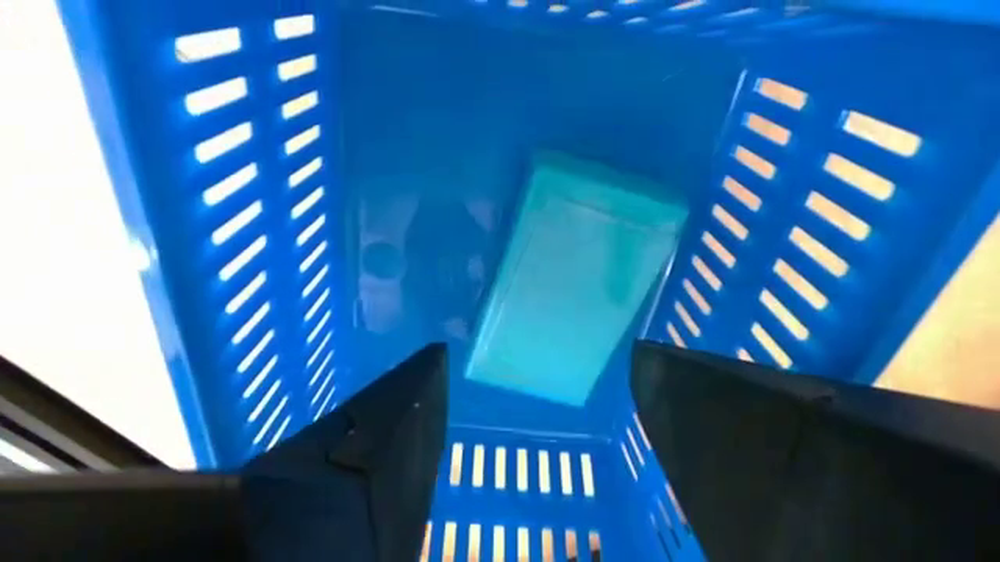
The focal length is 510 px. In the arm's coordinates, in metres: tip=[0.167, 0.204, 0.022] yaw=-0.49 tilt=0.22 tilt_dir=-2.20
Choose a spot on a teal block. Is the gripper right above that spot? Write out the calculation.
Teal block: at (571, 281)
Going straight down, the gripper lands at: (543, 317)
Gap right in the image ≈ 0.006 m
Gap up in the image ≈ 0.011 m
Image right, in the arm's axes = (cos(yaw), sin(yaw)) = (cos(-0.49), sin(-0.49)) = (0.882, -0.471)
Image up, in the arm's axes = (-sin(yaw), cos(yaw)) = (0.471, 0.882)
Move = gap right × image right + gap up × image up = 0.006 × (0.882, -0.471) + 0.011 × (0.471, 0.882) = (0.010, 0.007) m
New position = tip + move = (0.167, 0.204) + (0.010, 0.007) = (0.177, 0.211) m
Distance to move = √(0.010² + 0.007²) = 0.012 m
Lined up (within 0.02 m)? 0.012 < 0.02, so yes
